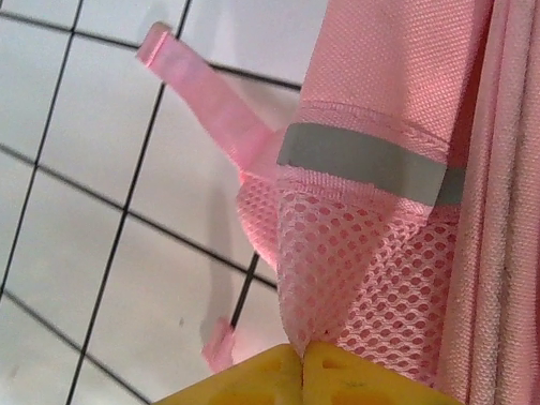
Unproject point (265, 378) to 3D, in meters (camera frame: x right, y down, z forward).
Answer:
(-0.001, 0.031, 0.073)

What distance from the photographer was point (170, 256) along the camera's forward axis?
0.826 ft

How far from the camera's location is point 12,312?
12.68 inches

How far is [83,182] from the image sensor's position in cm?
29.4

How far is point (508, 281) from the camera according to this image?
13.0 cm

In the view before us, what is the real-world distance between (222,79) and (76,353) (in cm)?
20.3

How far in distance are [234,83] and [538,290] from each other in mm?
178

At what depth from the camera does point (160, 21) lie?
0.268m

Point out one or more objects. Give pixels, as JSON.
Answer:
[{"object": "pink mesh", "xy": [345, 260]}]

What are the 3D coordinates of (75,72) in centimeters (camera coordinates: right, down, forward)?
(-13.6, -9.1, 30.4)

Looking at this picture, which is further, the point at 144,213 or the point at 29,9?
the point at 29,9

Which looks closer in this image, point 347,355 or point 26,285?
point 347,355

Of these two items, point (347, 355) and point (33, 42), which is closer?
point (347, 355)

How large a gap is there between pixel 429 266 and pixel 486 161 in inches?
1.53

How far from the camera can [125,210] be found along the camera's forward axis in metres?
0.272

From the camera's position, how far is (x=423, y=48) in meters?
0.136

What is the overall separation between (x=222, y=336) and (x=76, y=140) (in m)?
0.173

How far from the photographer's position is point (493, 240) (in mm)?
131
